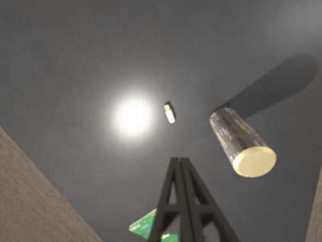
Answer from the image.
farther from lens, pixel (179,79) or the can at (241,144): pixel (179,79)
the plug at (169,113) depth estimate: 30.3 centimetres
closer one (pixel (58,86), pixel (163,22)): pixel (163,22)
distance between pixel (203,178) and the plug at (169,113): 21.7 centimetres
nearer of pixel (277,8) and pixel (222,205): pixel (277,8)
